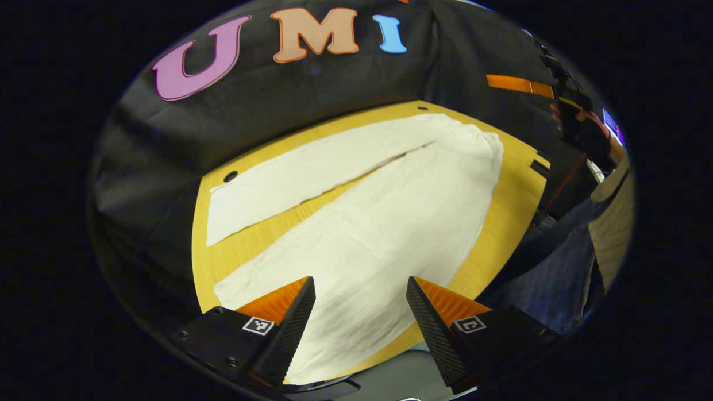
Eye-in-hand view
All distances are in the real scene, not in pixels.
Let me check the distance from the spot at pixel (x=239, y=242) to the spot at pixel (x=334, y=261). -> 0.201 m.
Let me check the distance from the spot at pixel (x=238, y=317) to the spot at pixel (x=312, y=300). -> 0.072 m.
Let me check the distance from the spot at pixel (x=419, y=121) to the spot at pixel (x=352, y=241). -> 0.557 m.
Ranking the spot at pixel (x=352, y=241) and the spot at pixel (x=419, y=121) by distance from the camera, which comes out farther? -> The spot at pixel (x=419, y=121).
